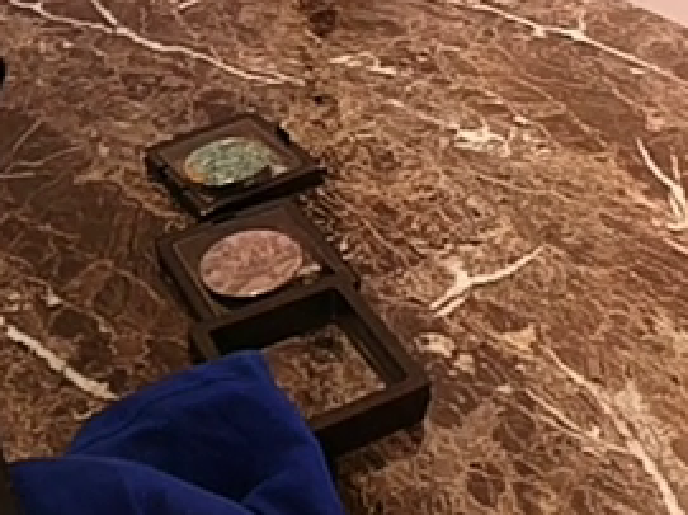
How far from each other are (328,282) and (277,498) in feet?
0.377

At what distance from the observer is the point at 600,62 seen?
55.0 centimetres

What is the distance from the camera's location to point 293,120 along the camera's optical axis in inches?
19.18

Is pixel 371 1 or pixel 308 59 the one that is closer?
pixel 308 59

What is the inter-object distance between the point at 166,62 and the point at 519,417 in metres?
0.342

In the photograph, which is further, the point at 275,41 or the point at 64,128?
the point at 275,41

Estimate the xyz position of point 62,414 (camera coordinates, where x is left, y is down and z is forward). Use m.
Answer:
(0.108, 0.061, 0.320)

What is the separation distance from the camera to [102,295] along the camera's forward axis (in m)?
0.374

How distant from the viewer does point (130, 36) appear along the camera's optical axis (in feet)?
1.898

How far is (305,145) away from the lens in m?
0.467

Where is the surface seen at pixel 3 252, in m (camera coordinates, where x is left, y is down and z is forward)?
(0.164, -0.003, 0.397)

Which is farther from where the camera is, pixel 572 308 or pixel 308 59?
pixel 308 59

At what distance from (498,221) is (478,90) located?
0.128 metres

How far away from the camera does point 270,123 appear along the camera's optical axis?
467 mm

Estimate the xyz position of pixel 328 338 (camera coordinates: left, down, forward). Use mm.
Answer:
(6, 33, 353)

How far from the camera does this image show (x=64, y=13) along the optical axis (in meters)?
0.614

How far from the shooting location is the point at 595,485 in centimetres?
30.2

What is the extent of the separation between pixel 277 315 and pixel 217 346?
0.028 meters

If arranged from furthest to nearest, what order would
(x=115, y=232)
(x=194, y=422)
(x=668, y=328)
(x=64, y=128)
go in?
(x=64, y=128) > (x=115, y=232) > (x=668, y=328) > (x=194, y=422)

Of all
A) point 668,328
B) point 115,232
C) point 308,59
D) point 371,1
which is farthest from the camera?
point 371,1

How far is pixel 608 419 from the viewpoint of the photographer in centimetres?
32.5

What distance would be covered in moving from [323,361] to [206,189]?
0.394 feet

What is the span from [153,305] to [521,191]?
194 millimetres
